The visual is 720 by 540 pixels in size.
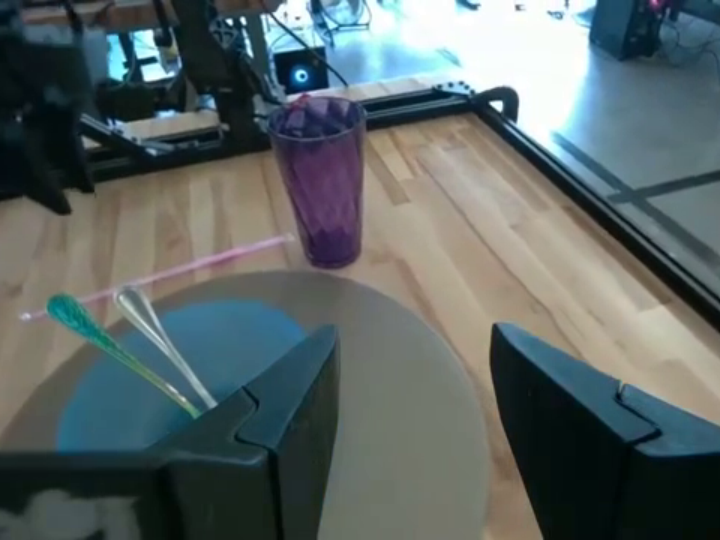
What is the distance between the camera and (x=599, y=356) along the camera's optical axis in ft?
1.35

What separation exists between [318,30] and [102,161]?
11.136ft

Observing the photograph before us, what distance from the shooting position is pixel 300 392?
0.240 ft

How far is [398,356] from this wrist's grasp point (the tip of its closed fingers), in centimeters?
32.5

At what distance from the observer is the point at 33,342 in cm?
47.2

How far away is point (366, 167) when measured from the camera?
0.67m

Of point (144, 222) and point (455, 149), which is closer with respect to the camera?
point (144, 222)

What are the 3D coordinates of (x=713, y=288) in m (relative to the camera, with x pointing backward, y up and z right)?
(-0.435, -0.017, 0.327)

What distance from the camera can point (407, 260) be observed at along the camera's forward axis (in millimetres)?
524

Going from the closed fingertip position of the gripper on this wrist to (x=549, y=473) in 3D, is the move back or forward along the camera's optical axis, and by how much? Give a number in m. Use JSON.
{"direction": "back", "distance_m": 0.031}

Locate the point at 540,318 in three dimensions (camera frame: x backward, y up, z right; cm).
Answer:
(-45.0, -4.5, 16.9)

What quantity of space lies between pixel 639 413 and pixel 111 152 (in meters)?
0.77

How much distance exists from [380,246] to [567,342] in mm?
220

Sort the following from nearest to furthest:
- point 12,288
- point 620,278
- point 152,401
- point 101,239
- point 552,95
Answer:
point 152,401 → point 620,278 → point 12,288 → point 101,239 → point 552,95

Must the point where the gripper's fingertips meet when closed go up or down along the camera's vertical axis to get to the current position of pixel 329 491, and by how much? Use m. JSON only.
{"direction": "down", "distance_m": 0.138}

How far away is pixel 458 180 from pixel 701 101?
275.1cm

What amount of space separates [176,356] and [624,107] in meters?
2.88

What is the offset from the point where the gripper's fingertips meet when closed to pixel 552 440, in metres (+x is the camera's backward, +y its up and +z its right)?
(0.032, -0.010, 0.016)

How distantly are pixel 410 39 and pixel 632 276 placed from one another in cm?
355.4

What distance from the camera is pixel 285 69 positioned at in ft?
7.17

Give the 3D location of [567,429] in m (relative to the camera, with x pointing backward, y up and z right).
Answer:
(-0.072, -0.024, 0.031)

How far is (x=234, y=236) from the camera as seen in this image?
57.6 cm

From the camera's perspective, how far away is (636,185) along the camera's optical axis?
6.695 feet

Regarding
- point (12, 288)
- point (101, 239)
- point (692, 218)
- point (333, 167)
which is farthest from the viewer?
point (692, 218)

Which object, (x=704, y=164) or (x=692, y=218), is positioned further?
(x=704, y=164)

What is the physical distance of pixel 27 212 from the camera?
25.26 inches
